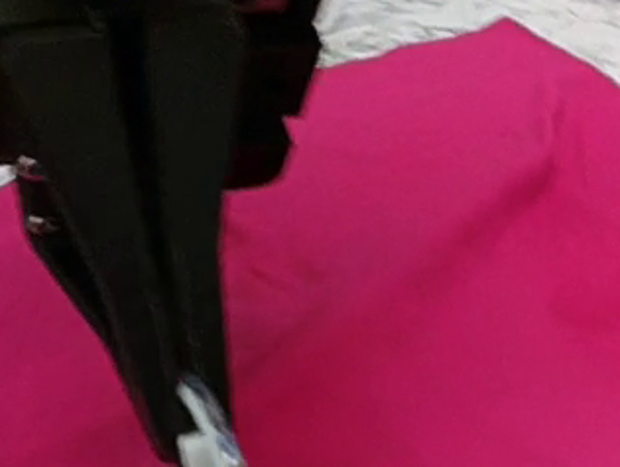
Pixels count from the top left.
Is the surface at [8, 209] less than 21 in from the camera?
yes
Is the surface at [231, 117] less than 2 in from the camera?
no
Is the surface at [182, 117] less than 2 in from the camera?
no
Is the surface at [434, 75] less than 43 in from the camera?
yes
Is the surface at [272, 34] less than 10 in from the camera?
yes
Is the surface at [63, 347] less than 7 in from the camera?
no
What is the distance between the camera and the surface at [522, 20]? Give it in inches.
21.9
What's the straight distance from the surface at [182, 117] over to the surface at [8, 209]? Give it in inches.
13.3
